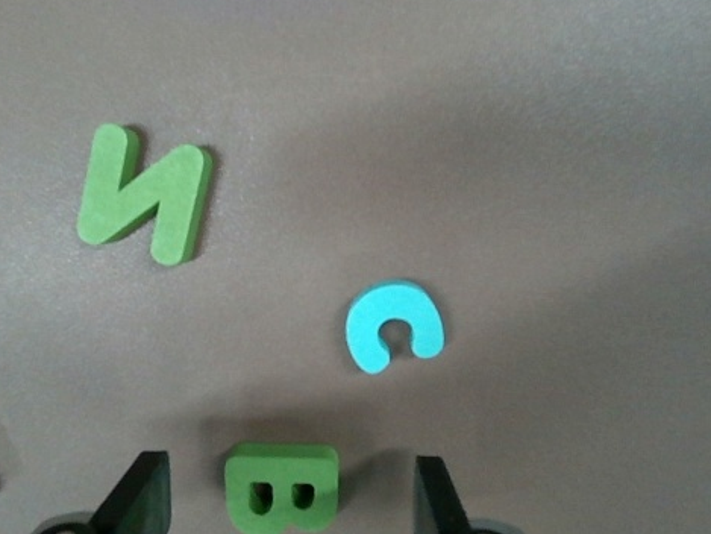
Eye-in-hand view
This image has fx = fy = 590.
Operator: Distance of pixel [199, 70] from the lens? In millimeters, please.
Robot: Around 150 millimeters.
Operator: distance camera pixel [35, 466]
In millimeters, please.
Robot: Around 166 millimeters.
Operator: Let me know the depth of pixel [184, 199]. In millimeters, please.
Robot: Around 148 millimeters.
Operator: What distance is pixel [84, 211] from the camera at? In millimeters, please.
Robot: Around 149 millimeters.
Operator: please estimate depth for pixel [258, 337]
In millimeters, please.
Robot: Around 160 millimeters.
